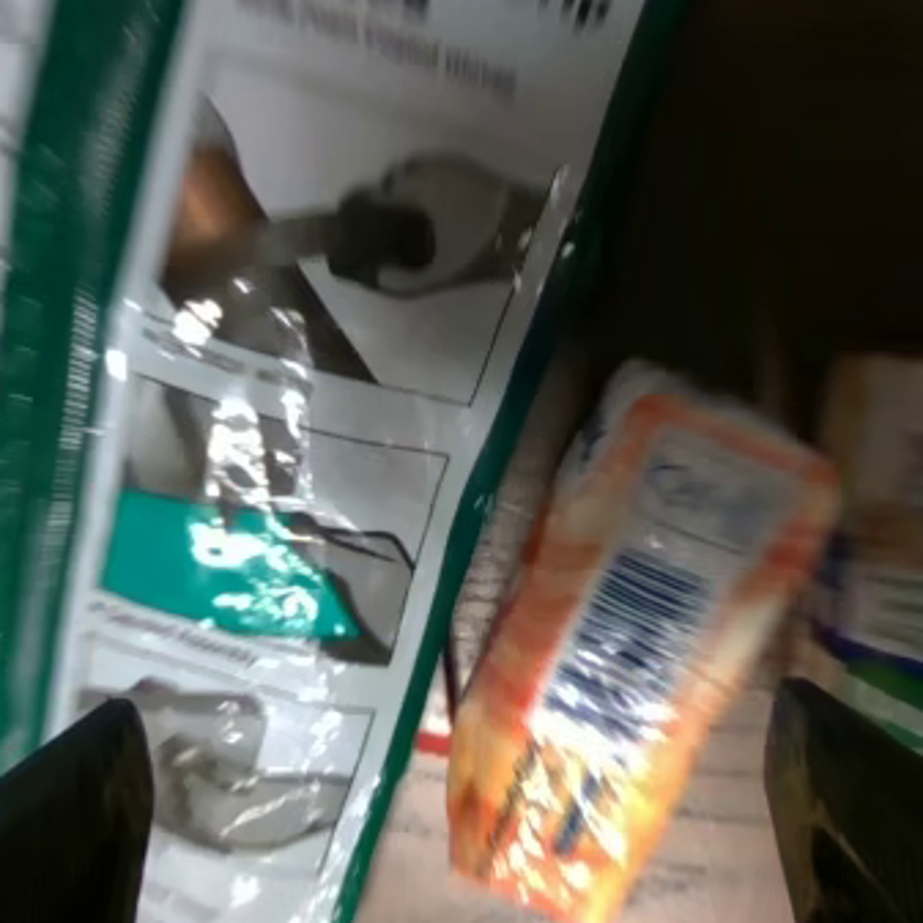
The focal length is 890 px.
[INFO] fingertip plane to the packet @ (694, 508): 27 mm.
[INFO] end effector lateral offset to the packet @ (694, 508): Right: 32 mm.
